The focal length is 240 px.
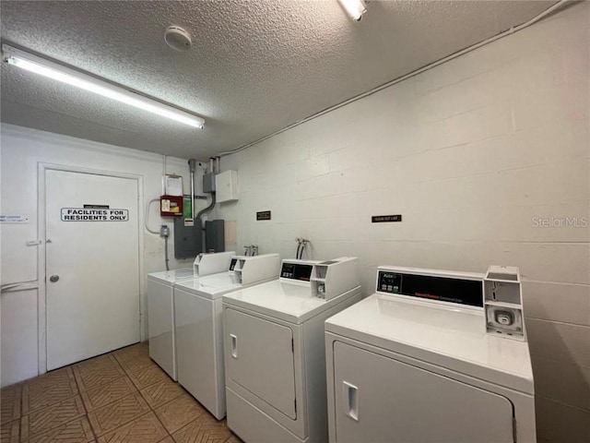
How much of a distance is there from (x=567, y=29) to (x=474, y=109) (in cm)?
51

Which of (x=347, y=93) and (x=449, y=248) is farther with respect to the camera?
(x=347, y=93)

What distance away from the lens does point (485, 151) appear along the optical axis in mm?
1535

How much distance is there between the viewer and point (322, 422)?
1.42 metres

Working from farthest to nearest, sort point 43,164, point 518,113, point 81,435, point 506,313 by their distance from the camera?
point 43,164 → point 81,435 → point 518,113 → point 506,313

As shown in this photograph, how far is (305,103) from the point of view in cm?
221

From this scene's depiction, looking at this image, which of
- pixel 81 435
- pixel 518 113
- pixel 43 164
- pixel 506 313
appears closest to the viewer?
pixel 506 313

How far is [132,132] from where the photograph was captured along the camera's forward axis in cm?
263

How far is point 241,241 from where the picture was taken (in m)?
3.28

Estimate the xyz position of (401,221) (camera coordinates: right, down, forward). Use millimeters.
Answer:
(851, 4, 1885)

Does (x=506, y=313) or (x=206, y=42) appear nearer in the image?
(x=506, y=313)

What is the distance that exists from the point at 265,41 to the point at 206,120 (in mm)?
1243

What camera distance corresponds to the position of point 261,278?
7.41ft

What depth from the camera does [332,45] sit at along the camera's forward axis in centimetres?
151

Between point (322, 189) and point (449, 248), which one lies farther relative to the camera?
point (322, 189)

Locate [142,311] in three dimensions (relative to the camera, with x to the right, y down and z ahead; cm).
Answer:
(-205, 121, 318)

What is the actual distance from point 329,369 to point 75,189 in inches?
132

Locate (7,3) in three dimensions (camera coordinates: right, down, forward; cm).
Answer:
(-138, -105, 114)

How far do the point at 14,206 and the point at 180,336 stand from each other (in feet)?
7.08

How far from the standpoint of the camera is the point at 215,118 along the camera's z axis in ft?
7.91

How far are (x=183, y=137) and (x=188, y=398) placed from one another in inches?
107

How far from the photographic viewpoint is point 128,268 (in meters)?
3.11

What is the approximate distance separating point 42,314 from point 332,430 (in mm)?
3164
